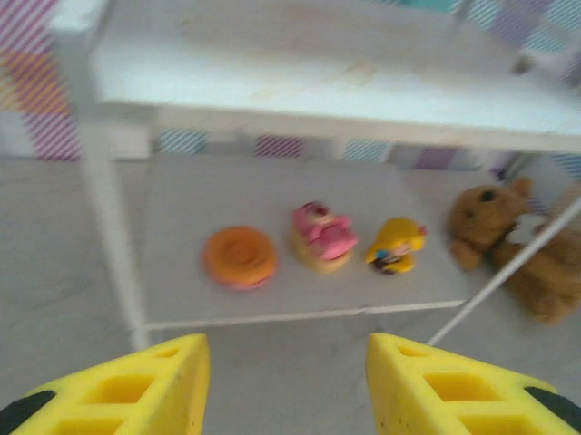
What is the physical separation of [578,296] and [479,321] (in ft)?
0.509

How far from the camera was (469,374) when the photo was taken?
0.226 feet

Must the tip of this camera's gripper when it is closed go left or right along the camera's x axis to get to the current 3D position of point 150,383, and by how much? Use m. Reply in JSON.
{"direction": "left", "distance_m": 0.026}

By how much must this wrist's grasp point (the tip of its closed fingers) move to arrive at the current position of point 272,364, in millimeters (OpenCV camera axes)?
(-15, 133, 316)

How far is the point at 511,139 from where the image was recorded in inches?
7.04

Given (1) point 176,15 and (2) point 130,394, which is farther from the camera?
(1) point 176,15

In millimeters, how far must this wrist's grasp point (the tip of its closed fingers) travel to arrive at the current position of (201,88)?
108

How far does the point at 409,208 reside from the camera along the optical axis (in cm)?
39.1

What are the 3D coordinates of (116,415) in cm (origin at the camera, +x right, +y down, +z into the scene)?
(-2.7, 3.2, 5.7)

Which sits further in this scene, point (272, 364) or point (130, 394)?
point (272, 364)

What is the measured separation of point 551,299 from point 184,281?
1.656 ft

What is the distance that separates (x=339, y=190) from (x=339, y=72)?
0.213 m

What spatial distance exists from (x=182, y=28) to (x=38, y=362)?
0.365 metres

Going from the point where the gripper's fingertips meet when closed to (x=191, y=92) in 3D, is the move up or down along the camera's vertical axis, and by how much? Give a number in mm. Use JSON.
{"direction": "up", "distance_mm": 85}

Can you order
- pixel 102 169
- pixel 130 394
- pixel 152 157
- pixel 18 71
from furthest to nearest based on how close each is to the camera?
pixel 18 71 → pixel 152 157 → pixel 102 169 → pixel 130 394

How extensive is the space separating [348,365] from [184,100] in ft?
1.254

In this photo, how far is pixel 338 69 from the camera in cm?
18.5

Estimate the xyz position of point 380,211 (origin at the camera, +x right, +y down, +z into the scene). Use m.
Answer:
(0.101, -0.008, 0.379)

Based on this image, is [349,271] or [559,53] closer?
[349,271]

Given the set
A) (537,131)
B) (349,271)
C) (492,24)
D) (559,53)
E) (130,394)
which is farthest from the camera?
(559,53)

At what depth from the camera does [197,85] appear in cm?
14.6

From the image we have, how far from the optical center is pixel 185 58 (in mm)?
161

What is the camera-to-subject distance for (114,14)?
0.583 feet

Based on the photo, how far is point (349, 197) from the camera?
1.264 feet

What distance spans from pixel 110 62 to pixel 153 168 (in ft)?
0.727

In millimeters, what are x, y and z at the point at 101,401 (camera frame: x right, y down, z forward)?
(-35, 35, 68)

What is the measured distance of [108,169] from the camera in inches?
5.74
